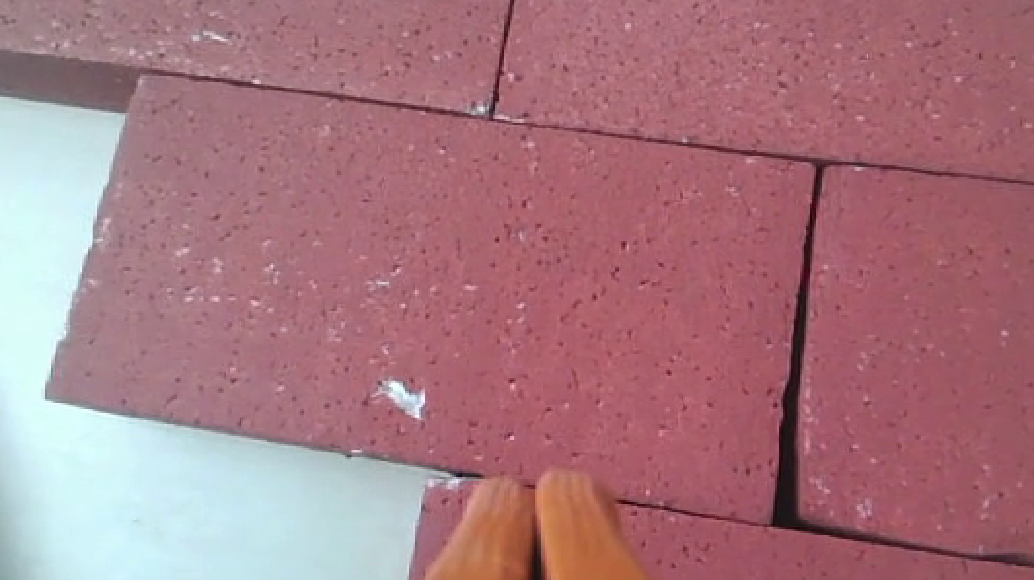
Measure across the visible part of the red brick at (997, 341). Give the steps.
Actual size ≈ 11.4 cm
Edge pixels: (979, 553), (1012, 186)
Apparent size = √((1012 − 979)² + (553 − 186)²) = 368 px
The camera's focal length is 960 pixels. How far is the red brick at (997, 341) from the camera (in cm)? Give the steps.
Depth = focal length × actual size / apparent size = 960 × 11.4 / 368 = 29.7 cm
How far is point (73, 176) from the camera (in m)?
0.384
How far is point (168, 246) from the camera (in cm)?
32.7
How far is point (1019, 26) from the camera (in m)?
0.319
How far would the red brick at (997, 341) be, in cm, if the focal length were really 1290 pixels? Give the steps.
Depth = focal length × actual size / apparent size = 1290 × 11.4 / 368 = 40.0 cm
